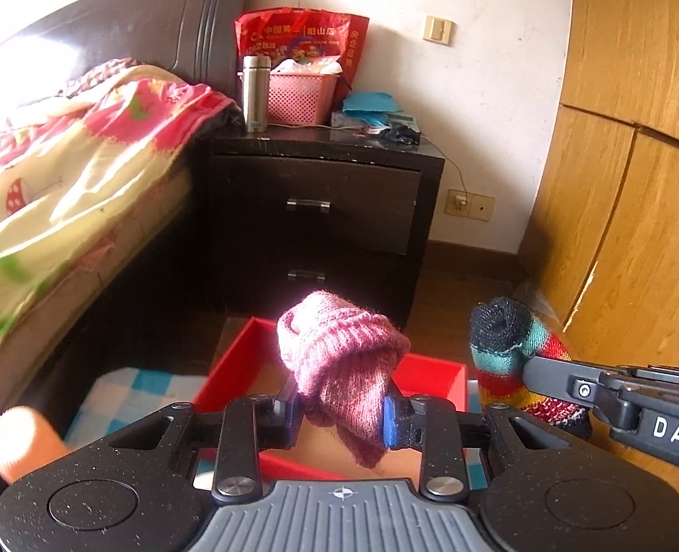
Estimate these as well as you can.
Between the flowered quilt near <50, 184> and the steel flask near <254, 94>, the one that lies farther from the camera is the steel flask.
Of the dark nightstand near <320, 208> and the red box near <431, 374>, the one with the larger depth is the dark nightstand.
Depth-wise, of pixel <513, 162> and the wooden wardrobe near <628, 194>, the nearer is the wooden wardrobe near <628, 194>.
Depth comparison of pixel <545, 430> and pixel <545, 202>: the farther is pixel <545, 202>.
